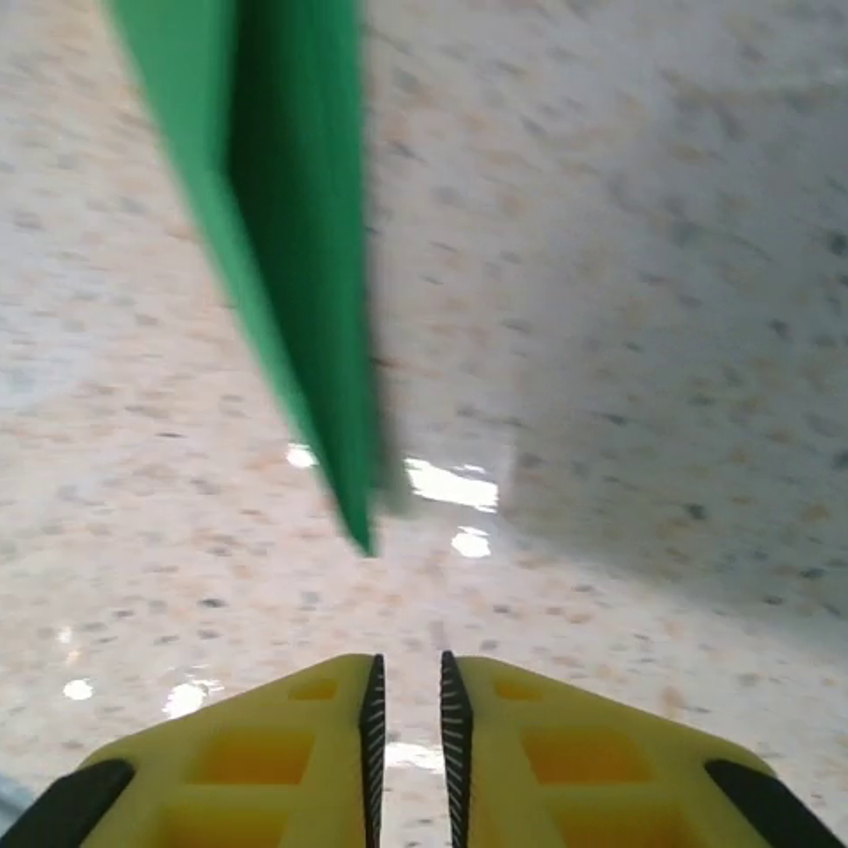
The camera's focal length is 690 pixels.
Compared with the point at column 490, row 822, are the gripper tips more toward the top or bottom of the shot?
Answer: Top.
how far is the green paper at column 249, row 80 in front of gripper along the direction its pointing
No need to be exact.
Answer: 51 mm.
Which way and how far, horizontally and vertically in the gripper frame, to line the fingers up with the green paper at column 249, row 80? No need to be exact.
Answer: 25 mm left, 74 mm up.
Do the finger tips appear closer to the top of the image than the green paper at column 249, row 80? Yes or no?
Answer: No.
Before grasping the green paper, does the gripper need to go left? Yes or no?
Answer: Yes.
